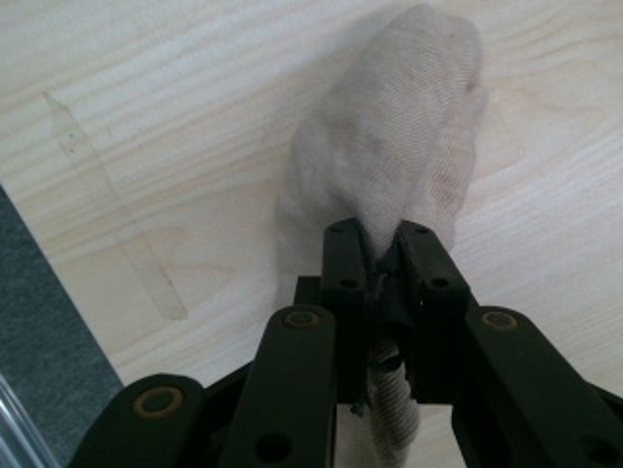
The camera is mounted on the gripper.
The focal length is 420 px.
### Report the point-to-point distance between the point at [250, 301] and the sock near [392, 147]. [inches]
3.5

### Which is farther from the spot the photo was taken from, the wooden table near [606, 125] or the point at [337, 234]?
wooden table near [606, 125]

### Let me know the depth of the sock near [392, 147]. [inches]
3.9

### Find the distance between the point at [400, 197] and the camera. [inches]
4.0

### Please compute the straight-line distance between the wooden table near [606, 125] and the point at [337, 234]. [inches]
4.7

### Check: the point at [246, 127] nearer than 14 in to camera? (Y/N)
Y

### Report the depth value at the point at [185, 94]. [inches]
5.9

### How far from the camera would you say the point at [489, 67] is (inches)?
5.7

